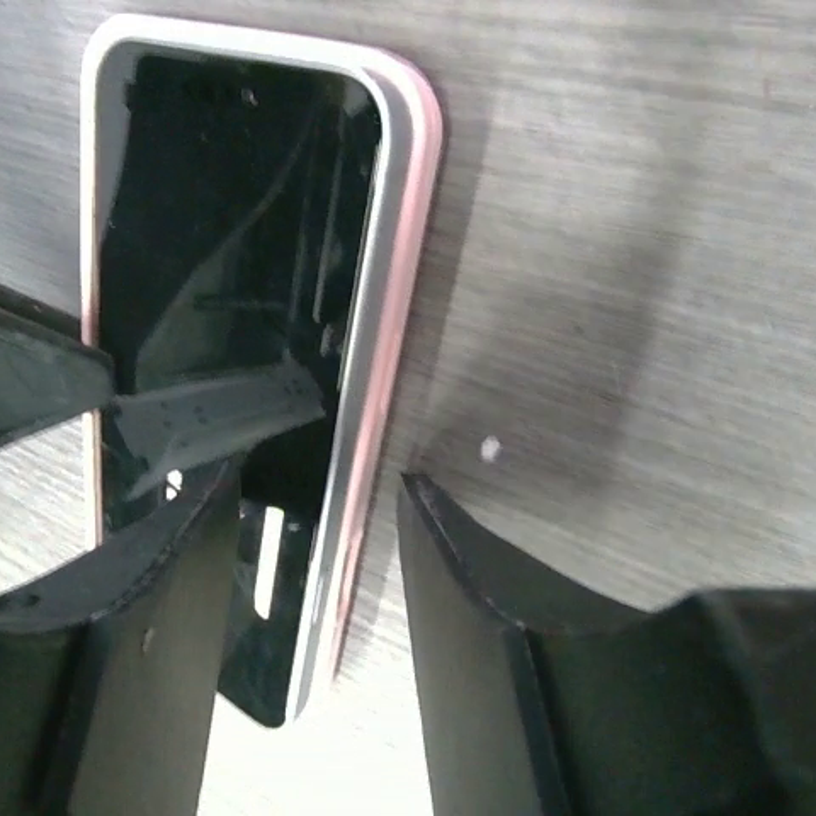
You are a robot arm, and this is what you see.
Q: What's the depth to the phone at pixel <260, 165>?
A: 12.7 cm
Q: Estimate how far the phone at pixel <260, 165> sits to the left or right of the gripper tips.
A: left: 1.0 cm
